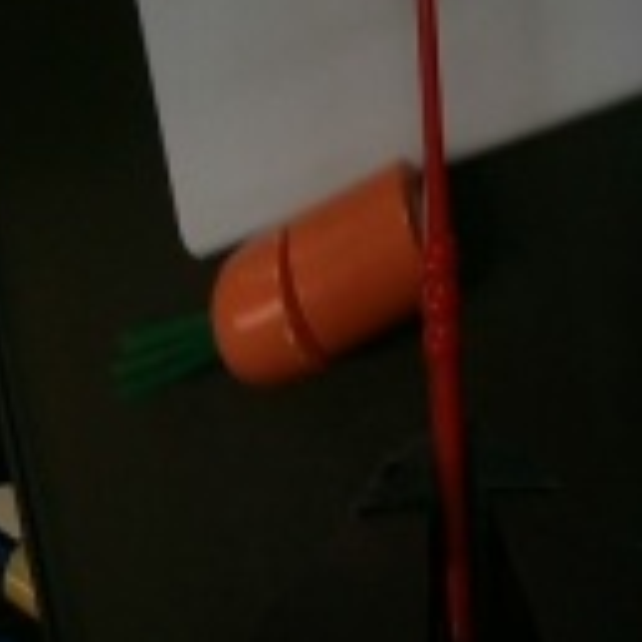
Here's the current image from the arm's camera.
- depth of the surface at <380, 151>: 25.7 cm
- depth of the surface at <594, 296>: 22.7 cm
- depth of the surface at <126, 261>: 31.0 cm
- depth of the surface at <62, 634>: 33.9 cm
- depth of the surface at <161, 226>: 30.1 cm
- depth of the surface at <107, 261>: 31.4 cm
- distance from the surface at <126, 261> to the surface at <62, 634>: 12.6 cm
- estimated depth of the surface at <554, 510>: 10.3 cm
